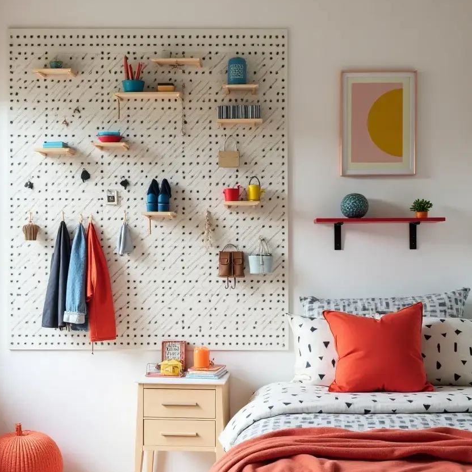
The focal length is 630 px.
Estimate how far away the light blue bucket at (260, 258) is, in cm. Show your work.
Edge pixels: (260, 236), (263, 274)
Actual size ≈ 21.2 cm
Size in the image = √((263 - 260)² + (274 - 236)²) = 38 px
Depth = focal length × actual size / size in the image = 630 × 21.2 / 38 = 351.5 cm
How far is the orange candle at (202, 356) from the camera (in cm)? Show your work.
Edge pixels: (201, 346), (201, 369)
Actual size ≈ 12.7 cm
Size in the image = 369 - 346 = 23 px
Depth = focal length × actual size / size in the image = 630 × 12.7 / 23 = 347.9 cm
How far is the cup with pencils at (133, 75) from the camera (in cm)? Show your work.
Edge pixels: (125, 55), (125, 92)
Actual size ≈ 20.2 cm
Size in the image = 92 - 55 = 37 px
Depth = focal length × actual size / size in the image = 630 × 20.2 / 37 = 343.9 cm
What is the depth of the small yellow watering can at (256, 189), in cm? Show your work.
Edge pixels: (255, 175), (255, 201)
Actual size ≈ 13.7 cm
Size in the image = 201 - 175 = 26 px
Depth = focal length × actual size / size in the image = 630 × 13.7 / 26 = 332.0 cm
